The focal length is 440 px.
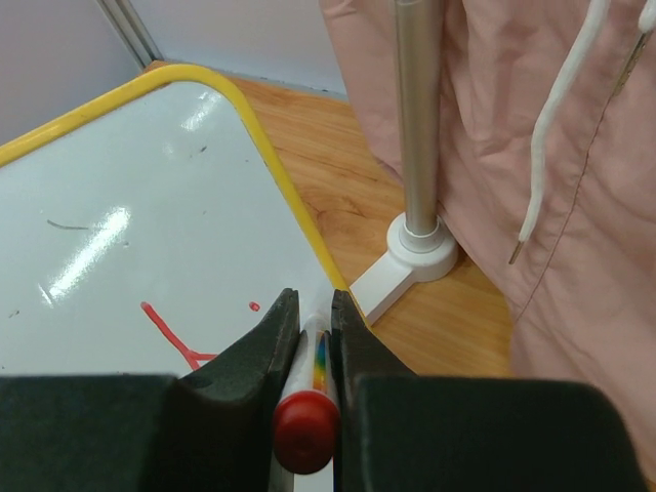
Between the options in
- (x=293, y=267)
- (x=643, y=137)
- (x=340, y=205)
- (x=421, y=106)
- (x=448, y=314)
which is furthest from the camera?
(x=340, y=205)

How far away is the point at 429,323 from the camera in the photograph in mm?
343

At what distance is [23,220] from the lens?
16.3 cm

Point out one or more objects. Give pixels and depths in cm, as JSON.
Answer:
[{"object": "marker", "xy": [306, 425], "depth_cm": 7.2}]

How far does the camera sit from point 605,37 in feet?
0.413

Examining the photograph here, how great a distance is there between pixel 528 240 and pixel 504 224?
0.018 metres

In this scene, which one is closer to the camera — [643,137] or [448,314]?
[643,137]

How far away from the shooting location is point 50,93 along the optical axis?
62.6 cm

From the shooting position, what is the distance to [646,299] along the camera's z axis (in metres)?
0.173

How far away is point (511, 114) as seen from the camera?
17.9 cm

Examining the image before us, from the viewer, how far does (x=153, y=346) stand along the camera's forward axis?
184 millimetres

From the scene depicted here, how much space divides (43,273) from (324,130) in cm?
37.5

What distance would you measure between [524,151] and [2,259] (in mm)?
208

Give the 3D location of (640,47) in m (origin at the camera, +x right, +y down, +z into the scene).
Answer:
(0.085, -0.054, 0.117)

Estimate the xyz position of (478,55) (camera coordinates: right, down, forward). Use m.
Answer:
(0.060, -0.076, 0.173)

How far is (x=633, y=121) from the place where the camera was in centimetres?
13.2

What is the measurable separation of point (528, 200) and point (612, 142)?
0.170 ft

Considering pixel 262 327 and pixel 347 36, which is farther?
pixel 347 36
